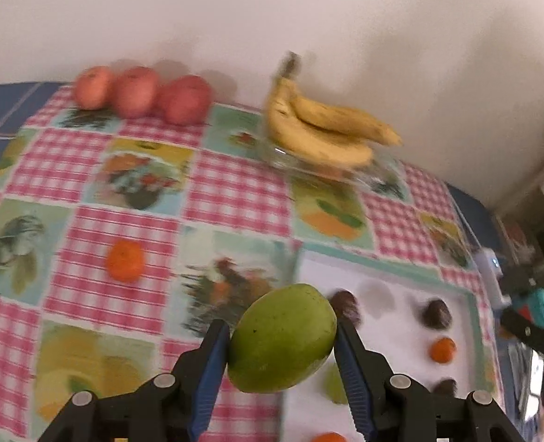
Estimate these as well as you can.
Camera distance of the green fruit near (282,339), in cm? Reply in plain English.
The distance between the lens and the green fruit near (282,339) is 9.7 centimeters.
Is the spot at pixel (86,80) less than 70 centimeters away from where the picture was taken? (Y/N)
Y
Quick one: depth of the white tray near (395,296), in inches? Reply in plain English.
From the lens, the white tray near (395,296) is about 12.7 inches away.
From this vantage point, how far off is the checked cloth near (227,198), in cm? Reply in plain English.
In camera coordinates, the checked cloth near (227,198) has a depth of 32.7 centimeters.
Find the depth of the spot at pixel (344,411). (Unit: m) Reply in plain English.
From the lens, the spot at pixel (344,411) is about 0.225 meters away.
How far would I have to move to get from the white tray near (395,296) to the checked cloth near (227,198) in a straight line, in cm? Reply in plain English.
The direct distance between the white tray near (395,296) and the checked cloth near (227,198) works out to 23.5 centimeters.
